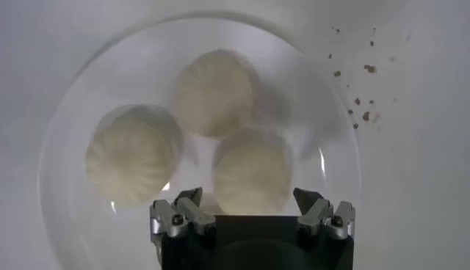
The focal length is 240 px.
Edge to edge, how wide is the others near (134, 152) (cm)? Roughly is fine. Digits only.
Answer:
8
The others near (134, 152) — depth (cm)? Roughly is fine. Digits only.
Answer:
22
